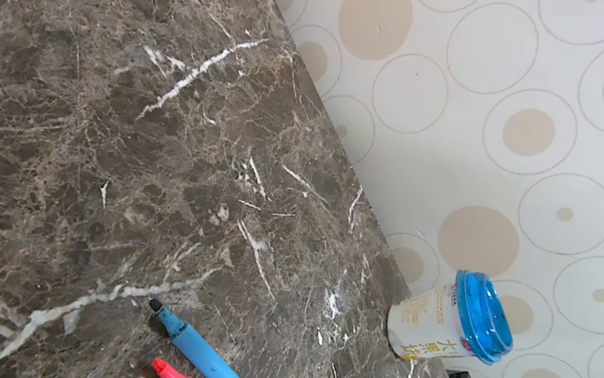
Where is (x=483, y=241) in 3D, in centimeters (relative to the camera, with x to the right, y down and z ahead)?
(25.6, 7.2, 66.1)

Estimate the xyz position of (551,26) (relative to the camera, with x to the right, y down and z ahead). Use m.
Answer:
(0.297, -0.183, 0.568)

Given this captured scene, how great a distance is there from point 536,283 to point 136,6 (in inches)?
23.95

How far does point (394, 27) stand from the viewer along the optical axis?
25.03 inches

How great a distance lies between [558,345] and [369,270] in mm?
320

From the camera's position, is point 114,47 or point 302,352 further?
point 302,352

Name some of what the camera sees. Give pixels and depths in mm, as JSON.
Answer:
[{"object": "white cup", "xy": [429, 326], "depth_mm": 495}]

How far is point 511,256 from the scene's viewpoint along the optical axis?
65.1 centimetres

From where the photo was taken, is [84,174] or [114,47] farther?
[114,47]

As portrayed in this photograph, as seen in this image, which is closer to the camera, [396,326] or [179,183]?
[179,183]

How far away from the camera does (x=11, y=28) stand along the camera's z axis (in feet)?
0.821

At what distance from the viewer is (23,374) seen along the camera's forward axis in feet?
0.626

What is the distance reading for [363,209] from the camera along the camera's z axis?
0.604 metres

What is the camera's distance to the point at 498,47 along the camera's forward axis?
23.40 inches

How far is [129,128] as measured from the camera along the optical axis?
303 millimetres

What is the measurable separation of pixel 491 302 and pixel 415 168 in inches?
8.66

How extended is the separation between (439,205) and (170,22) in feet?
1.504

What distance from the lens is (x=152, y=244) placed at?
28.3 centimetres
